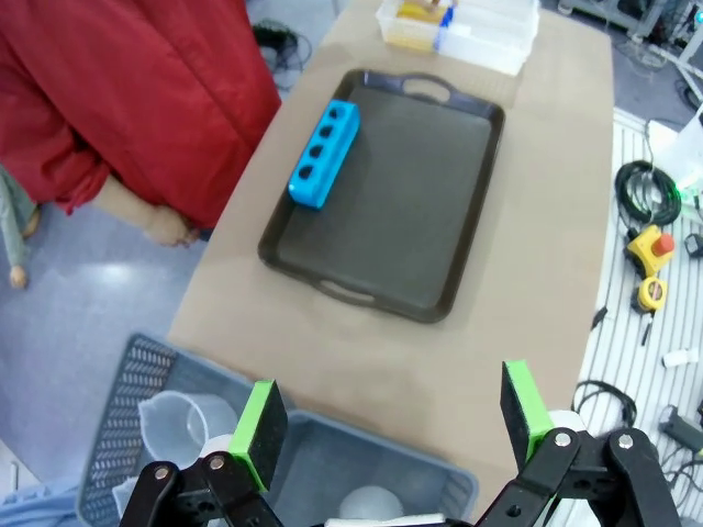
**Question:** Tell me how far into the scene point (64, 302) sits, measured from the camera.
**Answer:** Approximately 1619 millimeters.

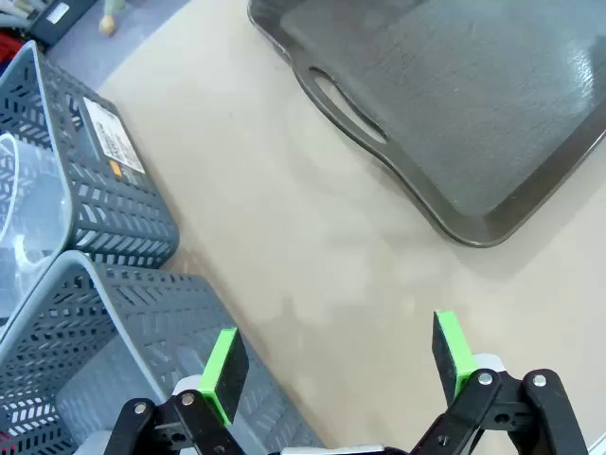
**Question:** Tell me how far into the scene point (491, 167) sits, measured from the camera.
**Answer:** Approximately 222 millimeters.

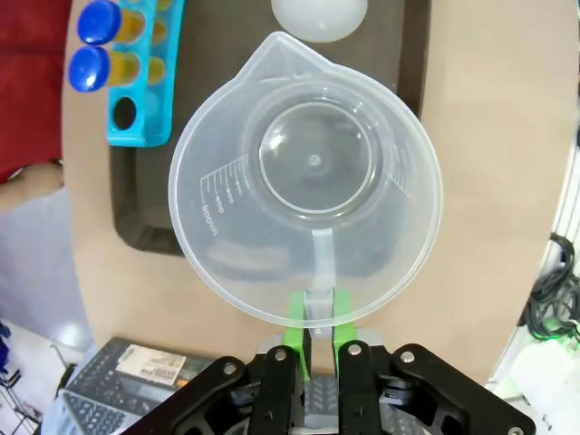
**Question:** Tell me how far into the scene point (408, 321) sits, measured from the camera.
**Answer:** Approximately 365 millimeters.

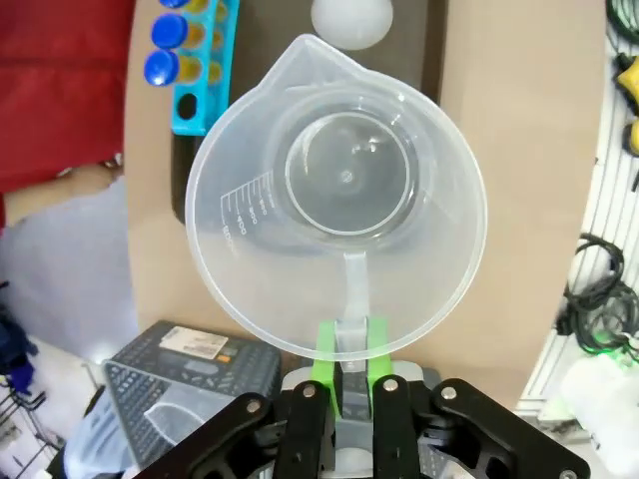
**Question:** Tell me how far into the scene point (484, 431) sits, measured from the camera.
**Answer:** Approximately 79 millimeters.

